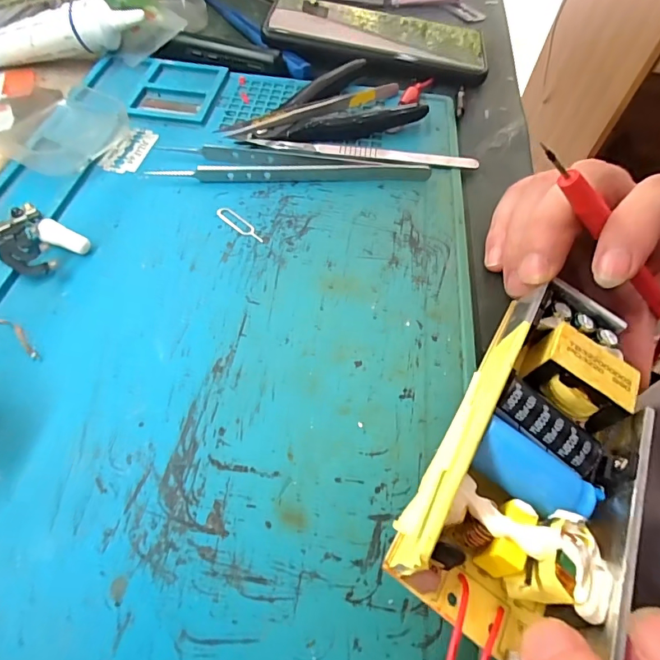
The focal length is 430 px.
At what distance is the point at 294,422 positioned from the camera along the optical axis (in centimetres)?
16.6

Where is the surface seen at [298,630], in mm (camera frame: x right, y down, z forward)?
(-9, 90, 129)

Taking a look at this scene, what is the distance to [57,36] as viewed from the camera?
0.284 m

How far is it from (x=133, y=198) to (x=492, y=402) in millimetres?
205

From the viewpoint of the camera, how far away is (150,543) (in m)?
0.139

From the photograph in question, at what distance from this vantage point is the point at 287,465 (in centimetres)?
15.7

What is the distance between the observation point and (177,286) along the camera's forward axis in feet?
0.655

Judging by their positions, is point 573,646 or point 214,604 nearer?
point 573,646

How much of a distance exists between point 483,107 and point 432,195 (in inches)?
4.35

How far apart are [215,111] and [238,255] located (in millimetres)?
130

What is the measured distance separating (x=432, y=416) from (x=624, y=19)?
36.31 inches

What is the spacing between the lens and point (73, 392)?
0.545 ft

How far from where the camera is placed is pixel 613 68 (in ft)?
2.557

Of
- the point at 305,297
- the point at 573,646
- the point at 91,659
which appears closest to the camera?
the point at 573,646

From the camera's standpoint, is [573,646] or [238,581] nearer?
[573,646]

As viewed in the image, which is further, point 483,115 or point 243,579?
point 483,115

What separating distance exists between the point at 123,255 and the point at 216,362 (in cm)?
7.9

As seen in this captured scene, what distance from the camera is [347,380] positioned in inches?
7.00

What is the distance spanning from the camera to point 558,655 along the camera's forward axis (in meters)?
0.093

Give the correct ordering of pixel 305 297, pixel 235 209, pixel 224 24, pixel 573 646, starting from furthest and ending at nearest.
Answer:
1. pixel 224 24
2. pixel 235 209
3. pixel 305 297
4. pixel 573 646

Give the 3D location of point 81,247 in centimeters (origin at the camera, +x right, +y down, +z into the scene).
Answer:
(-11.7, -3.9, 20.4)

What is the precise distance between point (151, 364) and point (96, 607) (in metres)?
0.084

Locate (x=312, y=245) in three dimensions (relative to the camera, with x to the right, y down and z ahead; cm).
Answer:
(-0.9, -4.2, 21.9)
